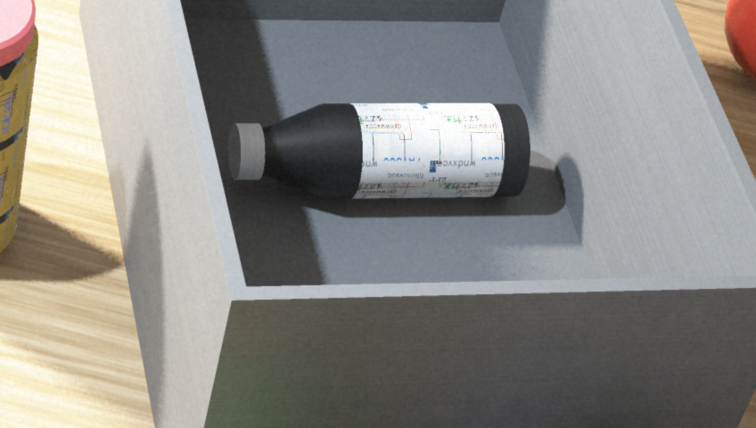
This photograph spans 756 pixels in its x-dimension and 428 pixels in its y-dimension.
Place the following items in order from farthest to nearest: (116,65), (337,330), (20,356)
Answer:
1. (116,65)
2. (20,356)
3. (337,330)

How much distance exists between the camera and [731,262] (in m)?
1.08

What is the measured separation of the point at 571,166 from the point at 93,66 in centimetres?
27.1

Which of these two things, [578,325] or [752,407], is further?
[752,407]

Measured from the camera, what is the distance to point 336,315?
0.97 metres

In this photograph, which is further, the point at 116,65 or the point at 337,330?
the point at 116,65

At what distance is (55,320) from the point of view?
115.6 cm

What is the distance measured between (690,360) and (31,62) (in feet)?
1.11

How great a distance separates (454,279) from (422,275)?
0.02 m

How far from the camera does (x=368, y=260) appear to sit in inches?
48.20

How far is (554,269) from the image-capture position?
1.25 meters

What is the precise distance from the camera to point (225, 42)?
4.357ft

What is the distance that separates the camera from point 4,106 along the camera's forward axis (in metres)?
1.09

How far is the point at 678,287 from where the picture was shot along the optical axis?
3.317ft

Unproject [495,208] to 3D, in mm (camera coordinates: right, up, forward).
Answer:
(65, 3, 1272)

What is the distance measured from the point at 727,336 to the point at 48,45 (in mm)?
456

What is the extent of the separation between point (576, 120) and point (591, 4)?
0.07 meters

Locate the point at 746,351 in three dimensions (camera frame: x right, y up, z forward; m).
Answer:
(0.168, -0.063, 1.053)

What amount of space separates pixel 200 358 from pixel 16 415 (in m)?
0.14

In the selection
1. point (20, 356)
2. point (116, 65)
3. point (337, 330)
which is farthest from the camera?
point (116, 65)

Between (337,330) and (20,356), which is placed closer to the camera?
(337,330)

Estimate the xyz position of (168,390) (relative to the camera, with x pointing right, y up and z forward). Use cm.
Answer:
(-9.9, -8.3, 108.6)

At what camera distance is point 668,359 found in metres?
1.04
